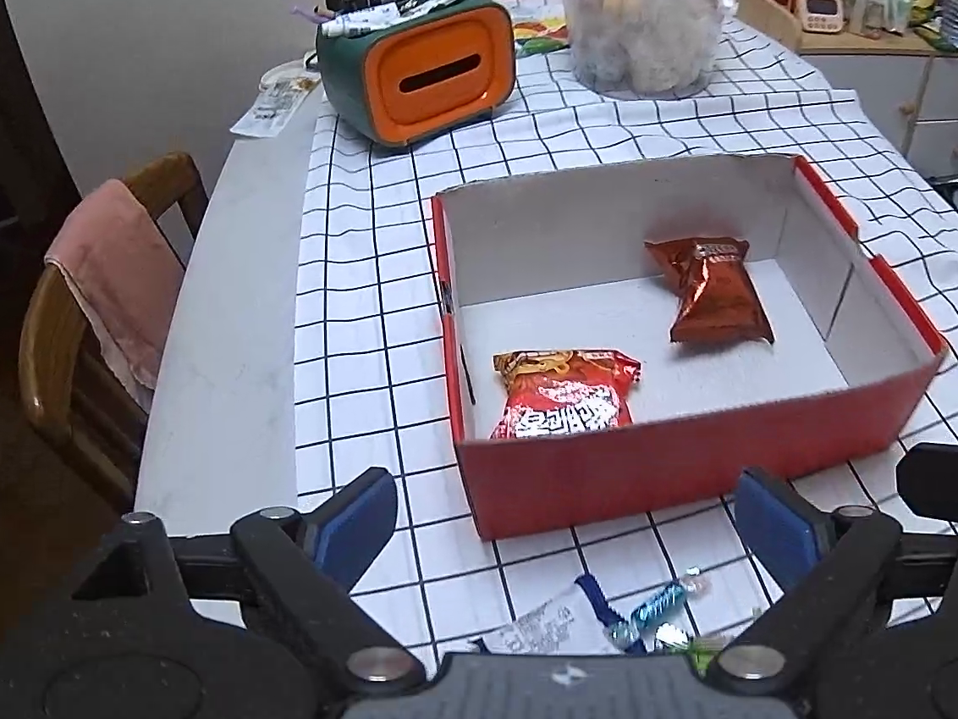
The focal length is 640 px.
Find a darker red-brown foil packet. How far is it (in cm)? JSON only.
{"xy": [714, 295], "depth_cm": 43.5}
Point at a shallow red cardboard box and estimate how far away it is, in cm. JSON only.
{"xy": [685, 469], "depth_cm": 33.2}
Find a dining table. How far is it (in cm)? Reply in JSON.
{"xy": [235, 287], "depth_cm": 52.2}
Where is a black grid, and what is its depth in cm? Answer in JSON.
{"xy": [371, 287], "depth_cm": 51.5}
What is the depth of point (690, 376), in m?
0.44
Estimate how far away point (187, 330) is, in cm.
48.6
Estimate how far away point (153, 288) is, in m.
0.65
